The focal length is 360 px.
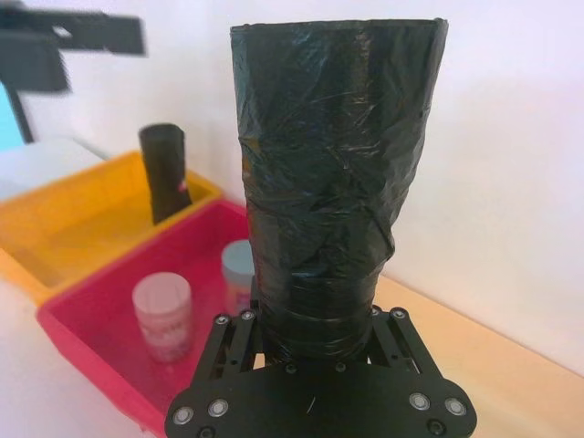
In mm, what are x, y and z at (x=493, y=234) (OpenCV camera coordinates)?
(171, 14, 305)

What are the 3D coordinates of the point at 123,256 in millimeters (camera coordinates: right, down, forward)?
(-175, 39, 367)

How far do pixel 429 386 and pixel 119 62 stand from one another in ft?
1.813

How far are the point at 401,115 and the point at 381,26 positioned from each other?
0.019 metres

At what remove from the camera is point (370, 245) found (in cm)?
9.7

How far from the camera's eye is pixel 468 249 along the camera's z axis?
1.069 feet

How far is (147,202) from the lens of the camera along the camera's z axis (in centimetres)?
54.1

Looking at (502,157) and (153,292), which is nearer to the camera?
(502,157)

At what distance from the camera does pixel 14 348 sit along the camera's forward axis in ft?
1.140

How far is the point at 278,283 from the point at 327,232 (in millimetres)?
29

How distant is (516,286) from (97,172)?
1.681 feet

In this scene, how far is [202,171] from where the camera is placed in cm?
49.7

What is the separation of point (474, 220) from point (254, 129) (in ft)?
0.918

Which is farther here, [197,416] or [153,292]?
[153,292]

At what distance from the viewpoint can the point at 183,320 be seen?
32.4 centimetres

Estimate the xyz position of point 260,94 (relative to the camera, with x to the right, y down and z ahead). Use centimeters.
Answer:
(-0.7, -2.8, 7.9)

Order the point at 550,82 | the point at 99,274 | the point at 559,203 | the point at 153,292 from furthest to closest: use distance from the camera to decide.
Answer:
the point at 99,274
the point at 153,292
the point at 559,203
the point at 550,82

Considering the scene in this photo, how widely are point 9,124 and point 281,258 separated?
0.967 m

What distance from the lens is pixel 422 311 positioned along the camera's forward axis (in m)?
0.363

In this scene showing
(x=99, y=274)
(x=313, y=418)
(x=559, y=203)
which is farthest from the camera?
(x=99, y=274)

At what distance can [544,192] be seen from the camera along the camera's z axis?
264 mm

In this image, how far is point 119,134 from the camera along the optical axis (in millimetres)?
580

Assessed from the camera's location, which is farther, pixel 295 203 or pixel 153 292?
pixel 153 292
